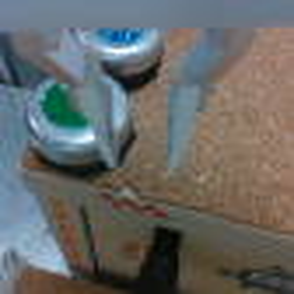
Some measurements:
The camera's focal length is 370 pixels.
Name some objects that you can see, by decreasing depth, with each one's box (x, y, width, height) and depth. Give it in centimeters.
black cable plug: [133, 228, 49, 66], 28.5 cm
brown cork block: [77, 28, 217, 206], 26.7 cm
cork-topped white box: [21, 28, 273, 266], 25.0 cm
green silver push button: [24, 77, 109, 91], 22.7 cm

